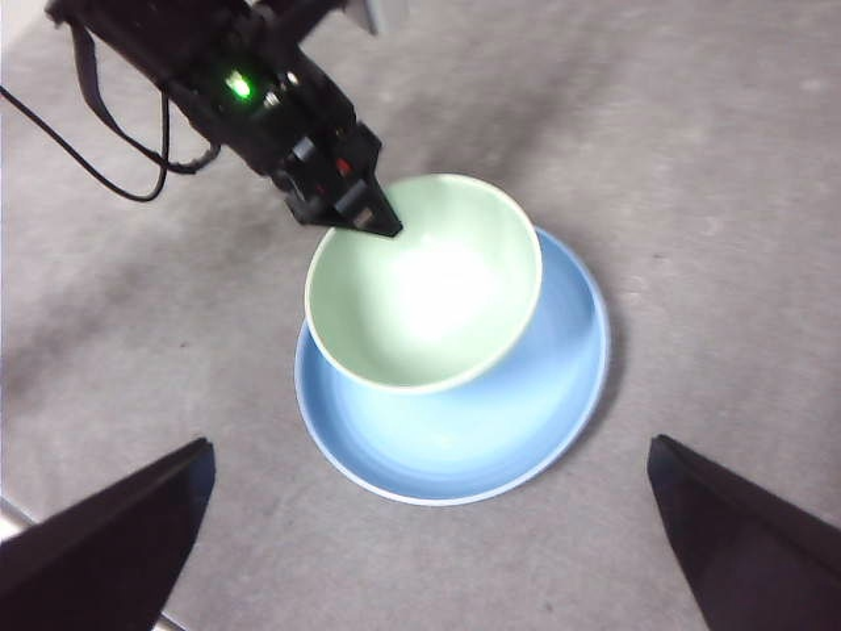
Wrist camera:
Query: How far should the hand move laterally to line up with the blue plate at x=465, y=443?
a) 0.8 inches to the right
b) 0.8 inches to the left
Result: a) 0.8 inches to the right
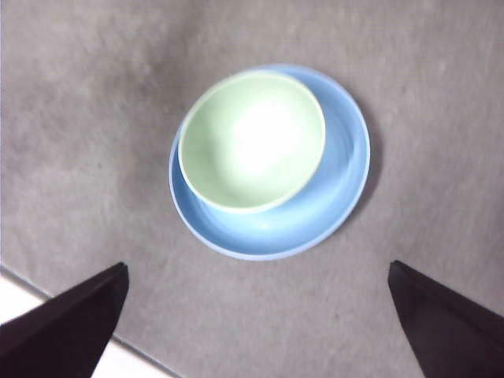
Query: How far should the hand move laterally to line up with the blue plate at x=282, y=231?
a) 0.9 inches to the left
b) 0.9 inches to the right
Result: b) 0.9 inches to the right
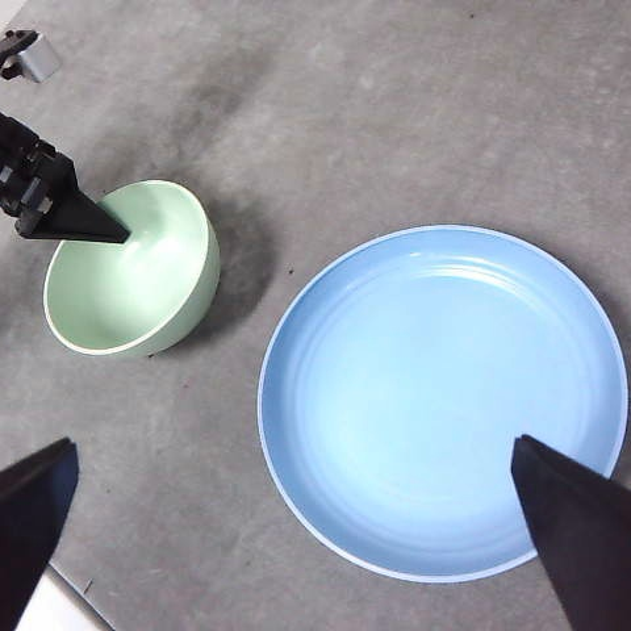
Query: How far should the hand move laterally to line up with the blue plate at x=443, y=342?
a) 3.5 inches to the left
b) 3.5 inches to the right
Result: b) 3.5 inches to the right
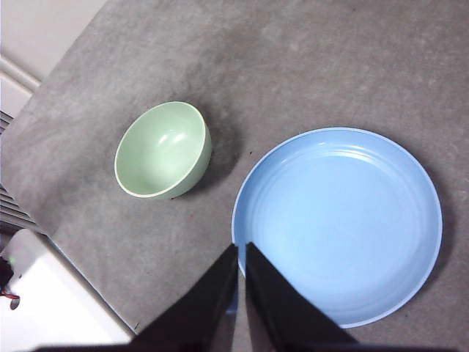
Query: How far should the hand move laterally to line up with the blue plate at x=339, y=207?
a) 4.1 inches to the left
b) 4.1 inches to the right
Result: b) 4.1 inches to the right
